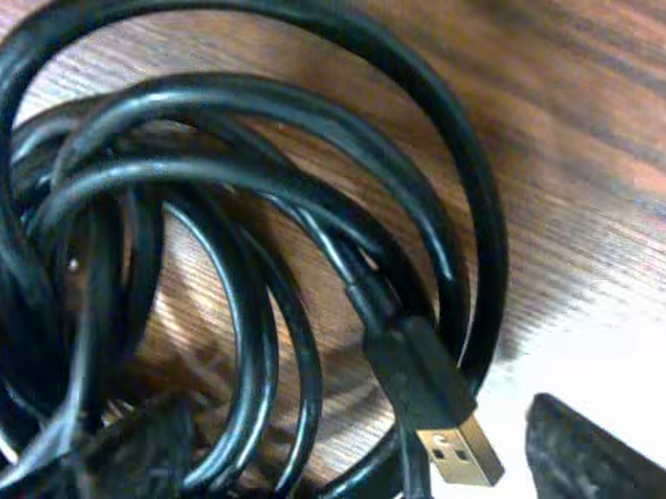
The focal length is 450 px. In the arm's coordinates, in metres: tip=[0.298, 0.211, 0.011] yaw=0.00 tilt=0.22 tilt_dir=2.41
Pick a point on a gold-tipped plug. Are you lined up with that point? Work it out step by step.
Gold-tipped plug: pixel (458, 451)
Where the gripper would land: (377, 361)
Offset right in the image ≈ 0.019 m
Offset up in the image ≈ 0.001 m
Image right, in the arm's axes = (cos(yaw), sin(yaw)) = (cos(0.00), sin(0.00)) = (1.000, 0.000)
Image up, in the arm's axes = (-sin(yaw), cos(yaw)) = (0.000, 1.000)
Move = offset right × image right + offset up × image up = 0.019 × (1.000, 0.000) + 0.001 × (0.000, 1.000) = (0.019, 0.001) m
Target = tip + move = (0.298, 0.211) + (0.019, 0.001) = (0.317, 0.212) m
Distance to move = √(0.019² + 0.001²) = 0.019 m
Lined up (within 0.02 m)? 0.019 < 0.02, so yes
